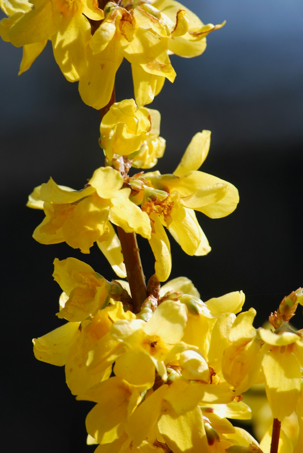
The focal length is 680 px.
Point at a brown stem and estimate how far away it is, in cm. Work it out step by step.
Pixel: (130, 249)
Edges: (114, 86), (139, 310)
Apparent span = sqrt((139 - 114)**2 + (310 - 86)**2) = 225 px
Actual span ~ 5.2 cm
Distance from the camera = focal length * actual span / apparent span = 680 * 5.2 / 225 = 15.7 cm
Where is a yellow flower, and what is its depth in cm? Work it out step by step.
Pixel: (184, 202)
Edges: (159, 280), (209, 132)
Apparent span = sqrt((209 - 159)**2 + (280 - 132)**2) = 156 px
Actual span ~ 3.5 cm
Distance from the camera = focal length * actual span / apparent span = 680 * 3.5 / 156 = 15.3 cm
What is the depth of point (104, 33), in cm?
14.1
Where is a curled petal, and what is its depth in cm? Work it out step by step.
Pixel: (160, 248)
Edges: (153, 212), (164, 280)
Apparent span = sqrt((164 - 153)**2 + (280 - 212)**2) = 69 px
Actual span ~ 1.5 cm
Distance from the camera = focal length * actual span / apparent span = 680 * 1.5 / 69 = 14.8 cm
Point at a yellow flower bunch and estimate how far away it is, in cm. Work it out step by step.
Pixel: (146, 367)
Edges: (55, 278), (256, 450)
Apparent span = sqrt((256 - 55)**2 + (450 - 278)**2) = 265 px
Actual span ~ 5.5 cm
Distance from the camera = focal length * actual span / apparent span = 680 * 5.5 / 265 = 14.1 cm
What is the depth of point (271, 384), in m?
0.139
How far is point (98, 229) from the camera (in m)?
0.141
